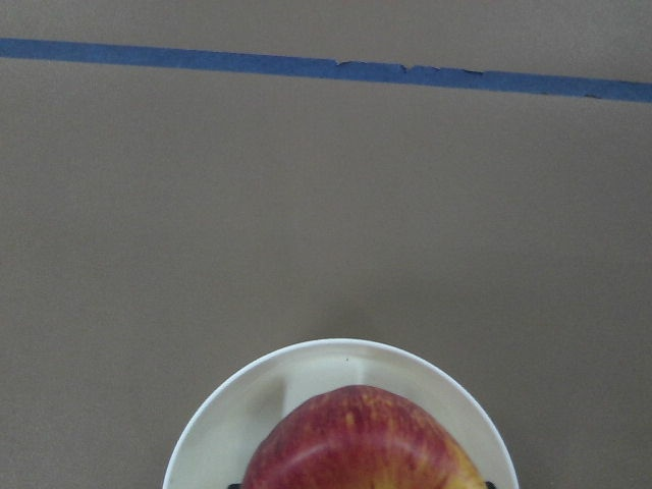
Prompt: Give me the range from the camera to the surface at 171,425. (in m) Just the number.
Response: 0.208

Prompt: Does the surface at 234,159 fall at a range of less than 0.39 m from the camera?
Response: yes

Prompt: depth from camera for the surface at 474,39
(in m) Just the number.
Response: 0.226

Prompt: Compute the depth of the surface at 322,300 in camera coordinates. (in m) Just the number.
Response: 0.213

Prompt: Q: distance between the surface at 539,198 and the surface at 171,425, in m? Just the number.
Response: 0.195

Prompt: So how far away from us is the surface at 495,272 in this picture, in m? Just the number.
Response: 0.214

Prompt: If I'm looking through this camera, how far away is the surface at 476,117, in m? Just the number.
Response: 0.222

